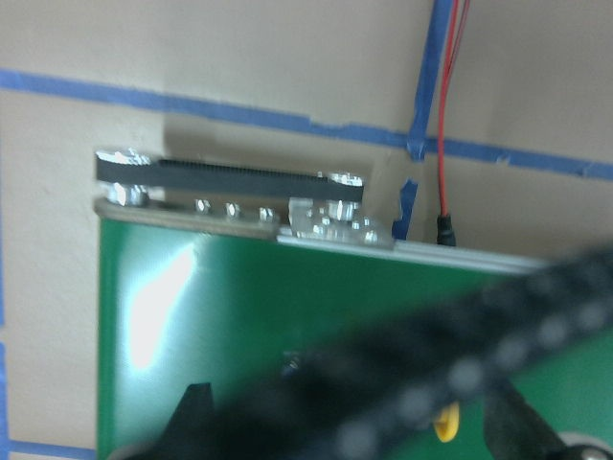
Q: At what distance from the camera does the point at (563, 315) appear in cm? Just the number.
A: 17.0
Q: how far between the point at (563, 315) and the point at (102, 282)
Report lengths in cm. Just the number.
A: 19.3
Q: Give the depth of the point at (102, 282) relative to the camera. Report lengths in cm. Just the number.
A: 20.0
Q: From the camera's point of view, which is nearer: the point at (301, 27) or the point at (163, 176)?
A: point at (163, 176)
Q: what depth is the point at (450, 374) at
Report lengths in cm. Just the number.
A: 14.2
